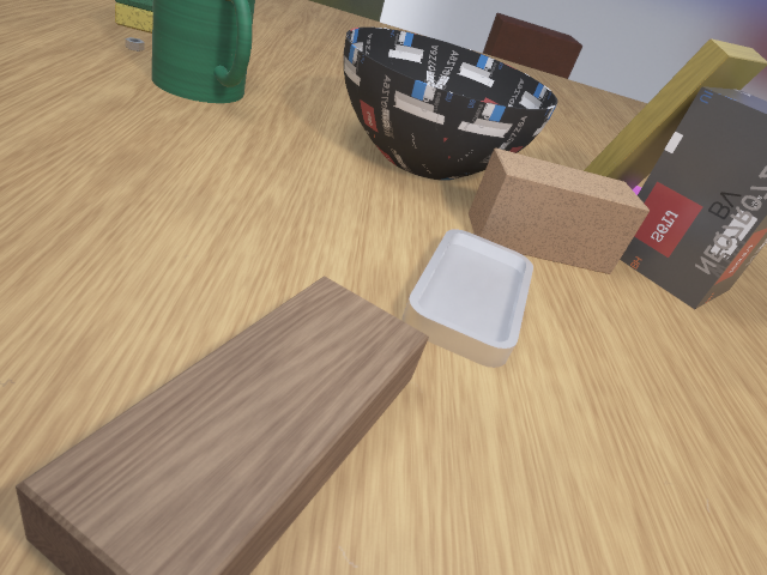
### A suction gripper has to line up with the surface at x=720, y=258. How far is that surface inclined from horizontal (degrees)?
90

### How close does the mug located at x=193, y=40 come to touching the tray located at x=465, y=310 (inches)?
7.3

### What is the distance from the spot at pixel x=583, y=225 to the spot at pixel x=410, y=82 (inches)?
5.4

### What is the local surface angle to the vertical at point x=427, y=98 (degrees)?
4

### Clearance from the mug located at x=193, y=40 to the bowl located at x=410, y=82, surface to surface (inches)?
2.5

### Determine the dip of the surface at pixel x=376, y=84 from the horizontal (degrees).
80

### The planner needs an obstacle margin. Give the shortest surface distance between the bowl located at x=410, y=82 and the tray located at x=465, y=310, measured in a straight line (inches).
2.5

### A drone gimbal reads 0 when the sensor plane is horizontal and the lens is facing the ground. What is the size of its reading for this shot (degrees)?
56

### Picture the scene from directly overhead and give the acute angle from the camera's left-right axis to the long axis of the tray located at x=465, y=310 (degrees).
71

